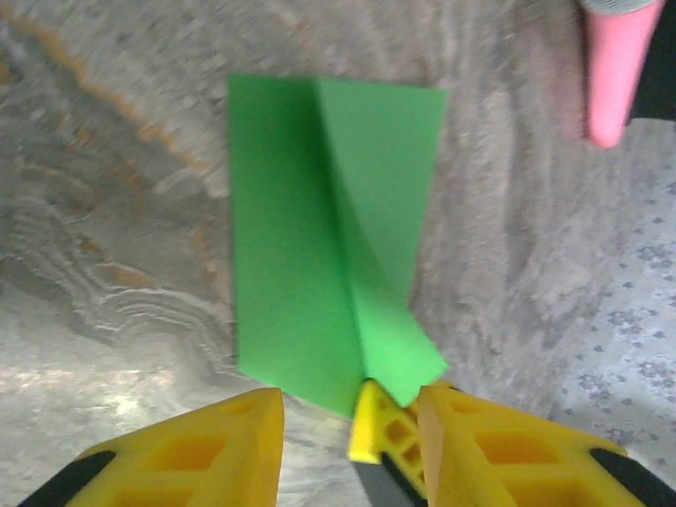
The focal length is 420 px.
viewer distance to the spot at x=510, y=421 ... 7 cm
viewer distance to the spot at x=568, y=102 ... 28 cm
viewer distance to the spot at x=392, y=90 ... 16 cm
